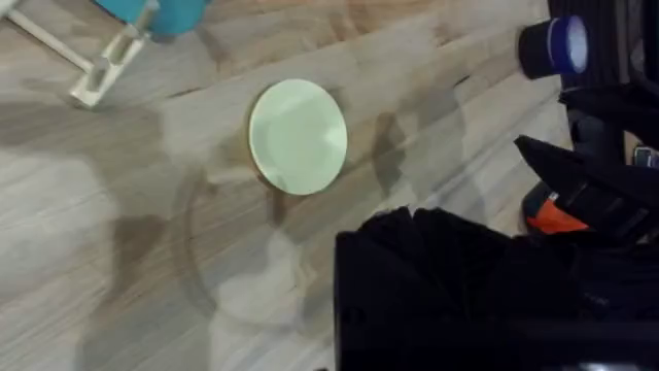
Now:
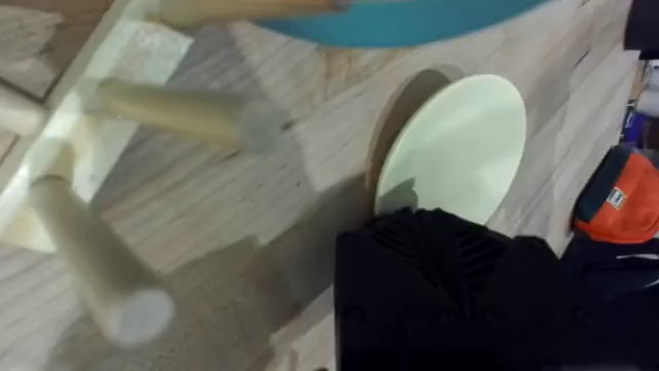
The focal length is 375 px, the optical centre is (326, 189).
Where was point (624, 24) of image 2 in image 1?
[516, 59]
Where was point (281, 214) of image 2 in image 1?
[198, 131]
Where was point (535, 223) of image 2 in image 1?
[461, 206]
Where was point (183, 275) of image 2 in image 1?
[146, 146]
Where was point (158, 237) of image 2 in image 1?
[134, 125]
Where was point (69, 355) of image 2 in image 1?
[96, 164]
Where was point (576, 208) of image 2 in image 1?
[524, 207]
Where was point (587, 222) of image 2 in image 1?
[534, 217]
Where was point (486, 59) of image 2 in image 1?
[342, 71]
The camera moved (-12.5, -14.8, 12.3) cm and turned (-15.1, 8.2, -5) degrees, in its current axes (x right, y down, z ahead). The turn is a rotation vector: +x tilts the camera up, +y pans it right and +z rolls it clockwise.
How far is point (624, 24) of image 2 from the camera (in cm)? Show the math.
Same point in image 1: (516, 59)
Lens distortion: small
Corrected for the turn = (516, 59) rotated by (15.1, -8.2, 5) degrees = (487, -35)
Shift in x = 487 - 624 = -137 px
Pixels from centre = 487 - 326 = 161 px
Depth = (focal length · move right - pixels from centre · move ahead) / shift = (375 · (-12.5) - 161 · 12.3) / (-137) = (-4687.5 - 1980.3) / (-137) = -6667.8 / (-137) = 48.7 cm
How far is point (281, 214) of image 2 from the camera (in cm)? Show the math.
Same point in image 1: (198, 131)
Lens distortion: small
Corrected for the turn = (198, 131) rotated by (15.1, -8.2, 5) degrees = (131, -1)
Shift in y = -1 - 214 = -215 px
Pixels from centre = -1 - 189 = -190 px
Depth = (focal length · move down - pixels from centre · move ahead) / shift = (375 · (-14.8) - (-190) · 12.3) / (-215) = (-5550 - (-2337)) / (-215) = -3213 / (-215) = 14.9 cm
